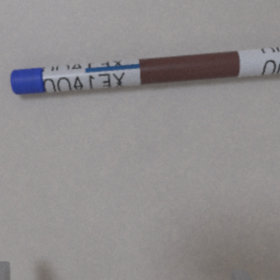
depth of the pen seen at (167, 69)	18 centimeters
the pen seen at (167, 69)–point (92, 12) distance	4 centimeters
depth to point (28, 253)	20 centimeters
distance from camera to point (217, 26)	19 centimeters
point (74, 123) depth value	19 centimeters
measured depth of point (141, 149)	19 centimeters
